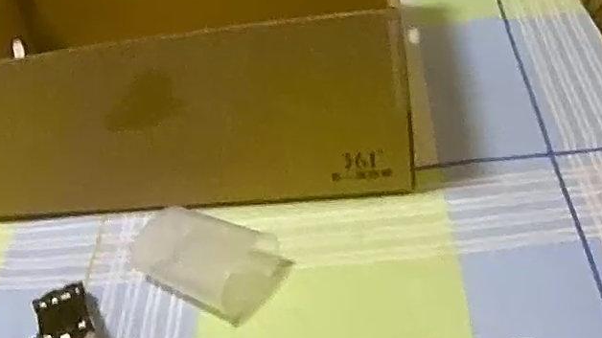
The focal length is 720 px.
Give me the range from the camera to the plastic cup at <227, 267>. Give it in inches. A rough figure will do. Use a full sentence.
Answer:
The distance from the camera to the plastic cup at <227, 267> is 16 in.
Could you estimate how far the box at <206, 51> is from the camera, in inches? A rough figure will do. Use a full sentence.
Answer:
In this image, the depth of the box at <206, 51> is roughly 15 in.
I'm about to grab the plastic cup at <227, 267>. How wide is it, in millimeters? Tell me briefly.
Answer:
The plastic cup at <227, 267> measures 51 mm across.
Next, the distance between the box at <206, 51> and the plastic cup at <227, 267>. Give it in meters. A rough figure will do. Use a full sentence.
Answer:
In the real scene, the box at <206, 51> and the plastic cup at <227, 267> are separated by 0.12 m, point to point.
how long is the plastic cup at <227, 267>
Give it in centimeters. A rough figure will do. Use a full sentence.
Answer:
The longest measurement of the plastic cup at <227, 267> is around 8 cm.
